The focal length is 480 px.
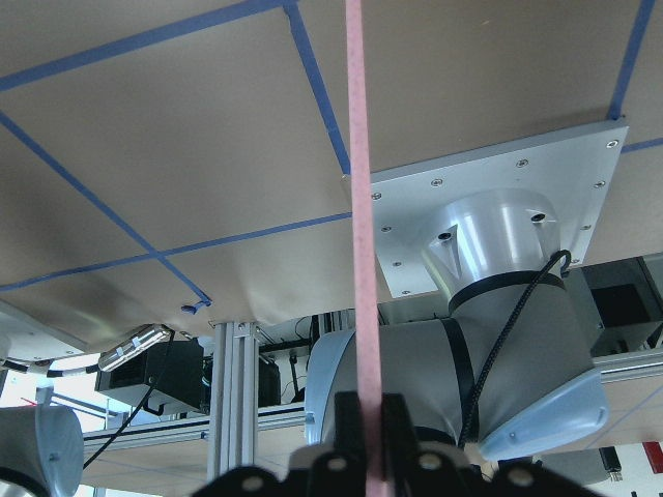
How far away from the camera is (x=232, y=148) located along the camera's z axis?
0.420m

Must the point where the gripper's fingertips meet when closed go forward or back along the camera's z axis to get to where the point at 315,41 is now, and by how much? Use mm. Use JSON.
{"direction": "forward", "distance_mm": 177}

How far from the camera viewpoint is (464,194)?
48.4 cm

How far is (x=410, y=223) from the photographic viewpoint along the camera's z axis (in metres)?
0.520

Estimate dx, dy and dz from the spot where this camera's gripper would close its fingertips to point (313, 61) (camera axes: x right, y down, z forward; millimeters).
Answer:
(-27, -194, 191)

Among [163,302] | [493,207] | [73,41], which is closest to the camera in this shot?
[73,41]

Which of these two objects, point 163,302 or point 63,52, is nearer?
point 63,52

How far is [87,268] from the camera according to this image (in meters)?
0.569

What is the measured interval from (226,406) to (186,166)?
38.3 centimetres

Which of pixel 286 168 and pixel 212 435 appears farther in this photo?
pixel 212 435

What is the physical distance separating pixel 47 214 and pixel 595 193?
55.6cm

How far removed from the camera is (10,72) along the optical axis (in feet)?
1.115

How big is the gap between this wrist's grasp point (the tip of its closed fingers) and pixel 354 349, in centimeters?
29.7

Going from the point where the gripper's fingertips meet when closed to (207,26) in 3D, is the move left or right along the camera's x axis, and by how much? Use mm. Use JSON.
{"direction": "left", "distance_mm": 96}

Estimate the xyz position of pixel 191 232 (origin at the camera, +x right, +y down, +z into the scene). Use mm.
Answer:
(-154, -18, 522)

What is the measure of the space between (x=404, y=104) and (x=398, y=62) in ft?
0.136

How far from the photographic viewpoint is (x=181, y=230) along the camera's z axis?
51.7 cm

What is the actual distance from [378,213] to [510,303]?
0.156 metres

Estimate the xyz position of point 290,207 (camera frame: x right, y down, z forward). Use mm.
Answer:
(-44, -42, 497)

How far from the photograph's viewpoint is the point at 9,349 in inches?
27.98

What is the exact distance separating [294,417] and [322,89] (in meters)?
1.077

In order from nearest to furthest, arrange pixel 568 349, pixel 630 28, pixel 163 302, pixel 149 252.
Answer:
1. pixel 630 28
2. pixel 568 349
3. pixel 149 252
4. pixel 163 302

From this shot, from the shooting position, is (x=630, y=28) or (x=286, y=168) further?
(x=286, y=168)

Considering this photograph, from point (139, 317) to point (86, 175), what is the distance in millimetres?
307

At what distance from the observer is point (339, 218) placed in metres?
0.521

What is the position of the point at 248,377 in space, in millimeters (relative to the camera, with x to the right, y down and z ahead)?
(-124, 187, 700)

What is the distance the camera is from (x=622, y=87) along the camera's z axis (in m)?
0.393
